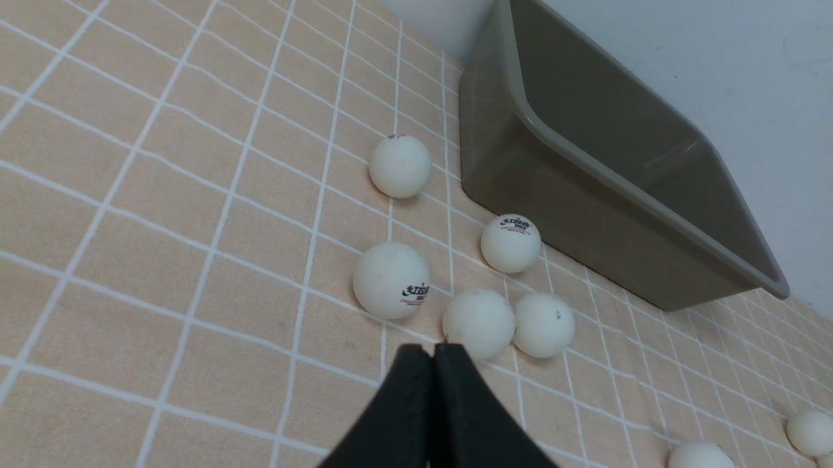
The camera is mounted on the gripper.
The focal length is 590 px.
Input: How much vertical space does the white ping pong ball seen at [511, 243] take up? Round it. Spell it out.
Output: Four centimetres.
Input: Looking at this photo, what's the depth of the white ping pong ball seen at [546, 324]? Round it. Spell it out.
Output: Thirty-five centimetres.
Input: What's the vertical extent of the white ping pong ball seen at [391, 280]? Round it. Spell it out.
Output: Four centimetres.
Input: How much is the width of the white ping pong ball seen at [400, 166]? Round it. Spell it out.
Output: Four centimetres.
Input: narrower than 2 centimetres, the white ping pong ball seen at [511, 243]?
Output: No.
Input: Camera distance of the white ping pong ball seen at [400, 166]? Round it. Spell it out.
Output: Thirty-five centimetres.
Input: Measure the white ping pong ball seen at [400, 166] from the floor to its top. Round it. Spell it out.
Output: Four centimetres.
